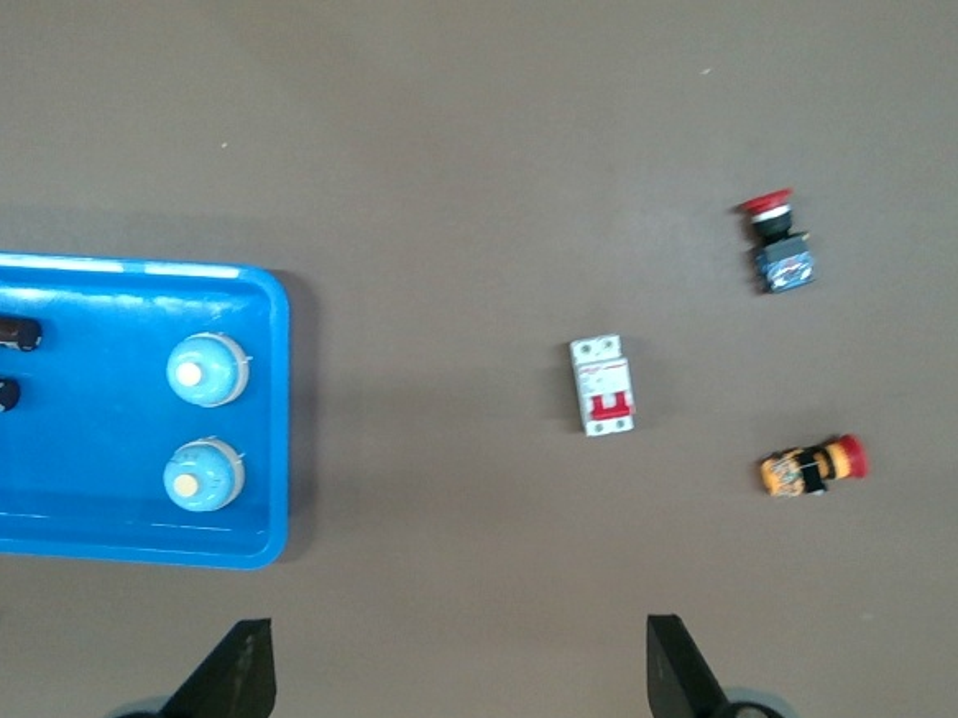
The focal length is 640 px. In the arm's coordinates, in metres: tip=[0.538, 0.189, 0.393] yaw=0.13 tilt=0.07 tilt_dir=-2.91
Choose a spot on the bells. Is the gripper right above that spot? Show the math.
Bells: pixel (204, 370)
Where the gripper would land: (515, 409)
Gap right in the image ~ -0.255 m
Gap up in the image ~ 0.039 m
Image right, in the arm's axes = (cos(yaw), sin(yaw)) = (cos(0.13), sin(0.13)) = (0.992, 0.130)
Image up, in the arm's axes = (-sin(yaw), cos(yaw)) = (-0.130, 0.992)
Move = gap right * image right + gap up * image up = -0.255 * (0.992, 0.130) + 0.039 * (-0.130, 0.992) = (-0.258, 0.006) m
Target = tip + move = (0.538, 0.189) + (-0.258, 0.006) = (0.280, 0.195) m
Length of the move = sqrt((-0.258)**2 + 0.006**2) = 0.258 m
Lined up (within 0.02 m)? 0.258 >= 0.02, so no
